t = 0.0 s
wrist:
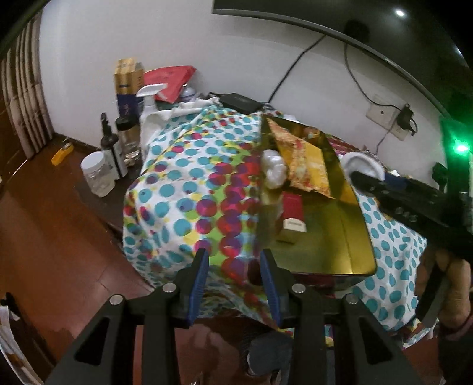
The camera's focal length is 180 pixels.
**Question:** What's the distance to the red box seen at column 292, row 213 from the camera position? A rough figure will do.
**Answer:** 8 in.

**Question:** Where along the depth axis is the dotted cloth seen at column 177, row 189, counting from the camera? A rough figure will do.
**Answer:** 10 in.

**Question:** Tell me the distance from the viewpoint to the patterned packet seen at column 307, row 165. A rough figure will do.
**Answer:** 10 in.

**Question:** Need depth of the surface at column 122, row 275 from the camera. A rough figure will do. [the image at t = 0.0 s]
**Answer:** 27 in.

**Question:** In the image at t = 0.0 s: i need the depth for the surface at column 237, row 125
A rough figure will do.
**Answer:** 16 in.

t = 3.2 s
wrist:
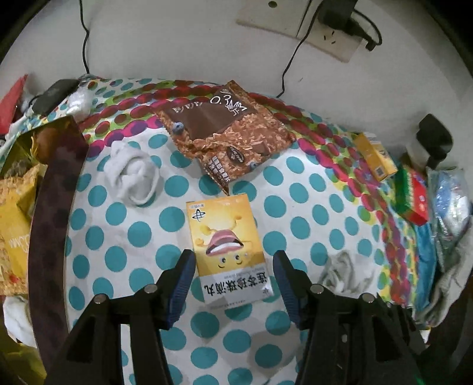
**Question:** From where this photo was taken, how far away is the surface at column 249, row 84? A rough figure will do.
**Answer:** 10 in.

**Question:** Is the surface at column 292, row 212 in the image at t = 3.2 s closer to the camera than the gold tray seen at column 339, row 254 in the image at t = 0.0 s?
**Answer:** Yes.

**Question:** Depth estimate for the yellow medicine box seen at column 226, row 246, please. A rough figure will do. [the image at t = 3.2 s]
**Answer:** 5 in.

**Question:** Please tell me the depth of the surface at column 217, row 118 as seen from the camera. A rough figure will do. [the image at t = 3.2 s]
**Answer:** 7 in.

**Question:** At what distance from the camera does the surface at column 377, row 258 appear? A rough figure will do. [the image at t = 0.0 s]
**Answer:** 9 in.

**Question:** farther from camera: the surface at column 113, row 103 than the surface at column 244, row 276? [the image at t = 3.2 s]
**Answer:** Yes.

